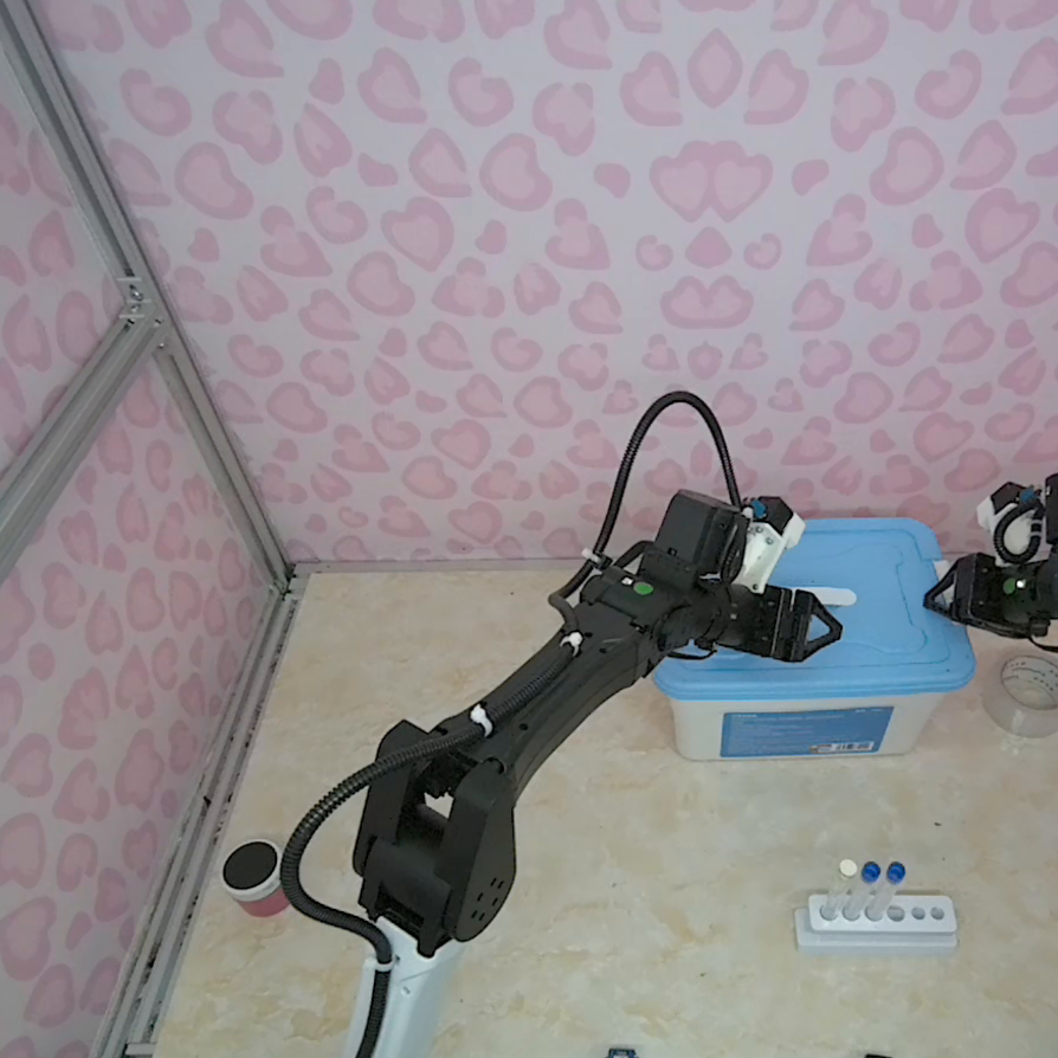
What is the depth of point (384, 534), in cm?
123.0
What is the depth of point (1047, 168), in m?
0.877
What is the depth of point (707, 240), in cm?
93.4
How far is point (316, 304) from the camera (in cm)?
97.3
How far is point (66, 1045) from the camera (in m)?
0.836
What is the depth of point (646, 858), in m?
0.958
